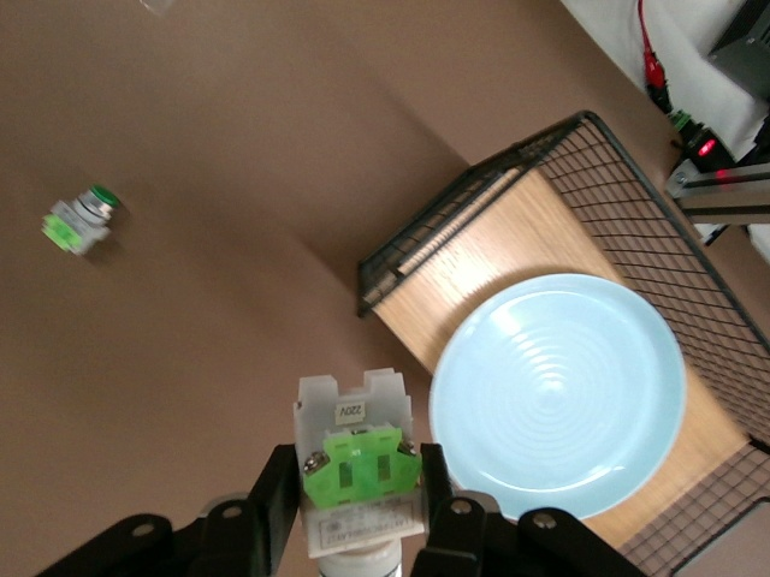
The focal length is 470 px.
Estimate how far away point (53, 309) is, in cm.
46.9
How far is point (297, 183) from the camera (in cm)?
46.4
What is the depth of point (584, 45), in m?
0.46
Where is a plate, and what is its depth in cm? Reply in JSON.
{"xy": [557, 391], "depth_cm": 33.9}
